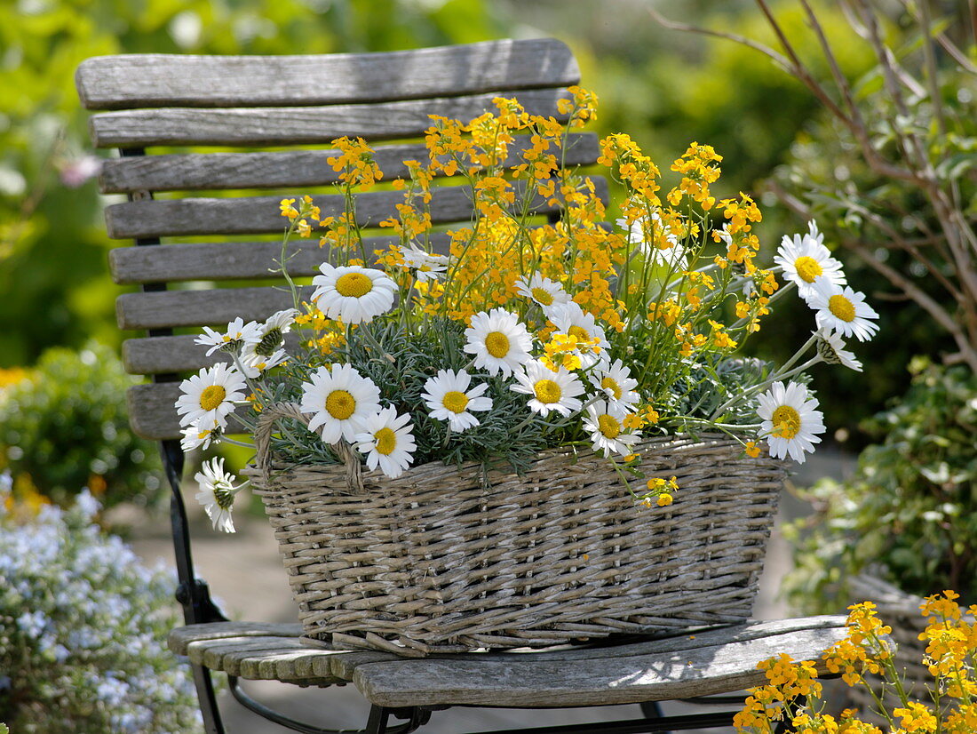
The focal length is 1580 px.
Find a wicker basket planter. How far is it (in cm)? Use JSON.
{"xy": [520, 546], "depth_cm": 98.2}
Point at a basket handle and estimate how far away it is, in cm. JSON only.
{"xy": [302, 418], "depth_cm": 93.7}
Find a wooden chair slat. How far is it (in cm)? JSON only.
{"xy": [617, 650], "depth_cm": 99.6}
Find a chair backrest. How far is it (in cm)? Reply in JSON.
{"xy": [252, 129], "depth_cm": 132.7}
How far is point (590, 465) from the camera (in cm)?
98.0
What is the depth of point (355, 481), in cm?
92.7
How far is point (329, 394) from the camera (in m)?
0.911
